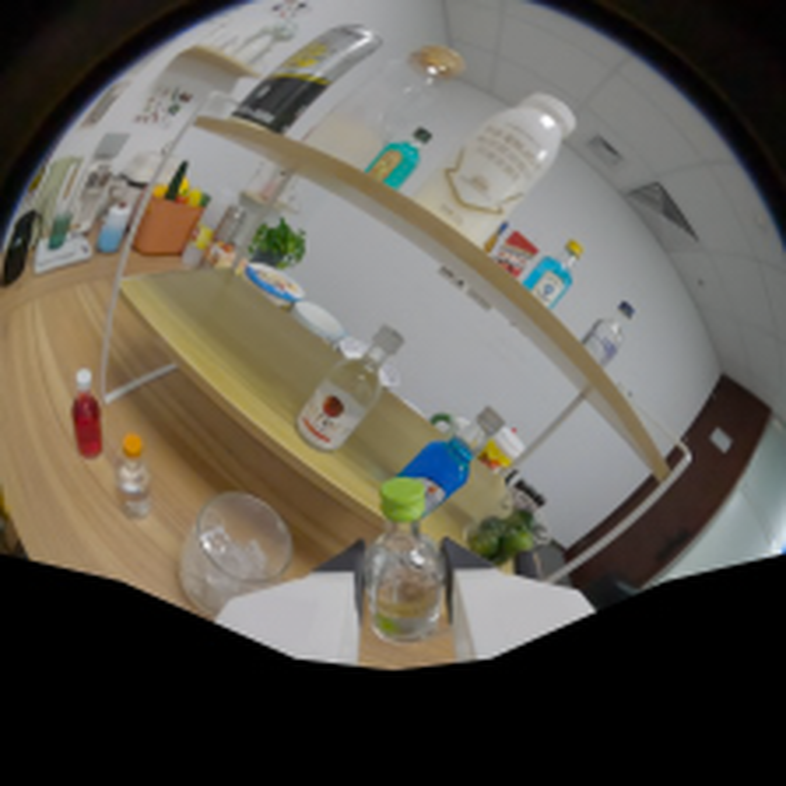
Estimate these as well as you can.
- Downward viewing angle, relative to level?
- 21°.
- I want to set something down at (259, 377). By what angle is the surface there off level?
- 1°.
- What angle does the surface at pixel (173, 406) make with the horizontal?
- 0°.
